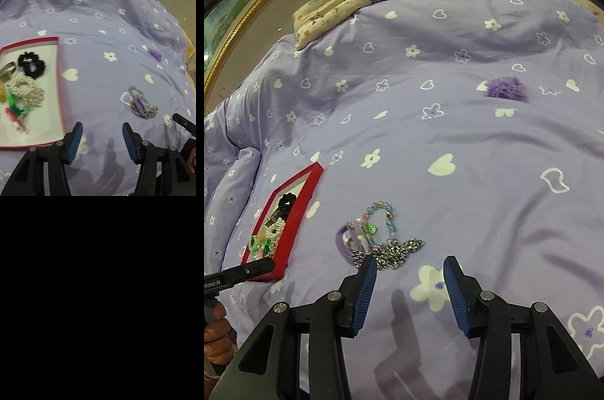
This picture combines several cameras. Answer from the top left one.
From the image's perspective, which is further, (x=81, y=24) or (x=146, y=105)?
(x=81, y=24)

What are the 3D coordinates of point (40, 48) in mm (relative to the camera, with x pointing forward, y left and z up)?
(228, 178, 152)

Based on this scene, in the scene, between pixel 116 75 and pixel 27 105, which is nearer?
pixel 27 105

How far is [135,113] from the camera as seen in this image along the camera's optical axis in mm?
198

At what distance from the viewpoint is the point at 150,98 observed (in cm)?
24.2

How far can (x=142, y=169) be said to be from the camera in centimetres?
4.7

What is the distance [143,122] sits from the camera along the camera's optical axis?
190 mm

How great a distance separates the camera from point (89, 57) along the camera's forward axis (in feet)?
0.83

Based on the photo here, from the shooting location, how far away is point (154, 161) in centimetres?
5.0

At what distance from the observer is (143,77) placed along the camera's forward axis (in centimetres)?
28.2

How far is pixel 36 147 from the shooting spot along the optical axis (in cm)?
6.6

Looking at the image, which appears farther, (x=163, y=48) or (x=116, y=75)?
(x=163, y=48)

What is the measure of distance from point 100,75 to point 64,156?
0.642 feet

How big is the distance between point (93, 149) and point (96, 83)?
0.14 metres

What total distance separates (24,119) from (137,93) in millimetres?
259

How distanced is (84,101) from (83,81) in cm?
4.9

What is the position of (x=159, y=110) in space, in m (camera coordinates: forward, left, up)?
(0.228, -0.171, -0.034)

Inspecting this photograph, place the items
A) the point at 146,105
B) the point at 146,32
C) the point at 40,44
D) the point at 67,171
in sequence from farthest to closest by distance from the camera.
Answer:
1. the point at 146,32
2. the point at 40,44
3. the point at 146,105
4. the point at 67,171

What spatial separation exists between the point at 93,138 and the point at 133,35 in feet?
1.69

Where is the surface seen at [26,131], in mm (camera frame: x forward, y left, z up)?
(123, 121, -55)

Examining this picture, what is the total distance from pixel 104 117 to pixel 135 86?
0.13 m

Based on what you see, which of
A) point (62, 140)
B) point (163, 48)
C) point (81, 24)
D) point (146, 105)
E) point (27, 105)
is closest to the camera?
point (62, 140)

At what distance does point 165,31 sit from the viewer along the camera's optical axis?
0.42 m
